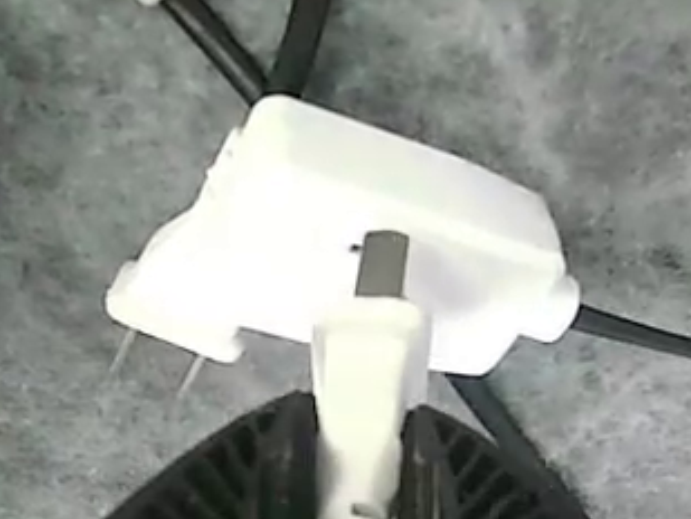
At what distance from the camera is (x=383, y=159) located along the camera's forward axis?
145 mm

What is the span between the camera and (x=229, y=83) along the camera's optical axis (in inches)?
6.33

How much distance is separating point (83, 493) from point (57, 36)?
0.094 metres

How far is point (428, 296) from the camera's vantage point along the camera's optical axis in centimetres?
15.0

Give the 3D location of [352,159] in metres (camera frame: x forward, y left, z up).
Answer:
(0.142, -0.001, 0.014)

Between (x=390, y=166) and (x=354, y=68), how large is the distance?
0.022 meters

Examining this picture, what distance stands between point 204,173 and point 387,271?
0.047 meters

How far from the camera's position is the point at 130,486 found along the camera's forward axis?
20.6cm

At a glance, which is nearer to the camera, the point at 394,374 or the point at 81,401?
the point at 394,374

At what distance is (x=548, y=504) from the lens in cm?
10.9

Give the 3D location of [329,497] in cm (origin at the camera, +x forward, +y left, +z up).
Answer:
(12.9, 0.2, -3.0)

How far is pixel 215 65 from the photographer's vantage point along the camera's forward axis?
0.160 metres

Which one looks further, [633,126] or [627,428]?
[627,428]

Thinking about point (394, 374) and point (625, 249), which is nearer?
point (394, 374)

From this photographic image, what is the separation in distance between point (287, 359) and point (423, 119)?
2.10 inches

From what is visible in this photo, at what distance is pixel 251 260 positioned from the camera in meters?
0.147

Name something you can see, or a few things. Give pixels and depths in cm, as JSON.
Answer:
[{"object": "white plug", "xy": [365, 350], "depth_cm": 12.8}, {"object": "flat plug", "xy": [385, 271], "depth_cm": 13.5}]

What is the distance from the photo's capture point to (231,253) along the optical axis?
0.148 m
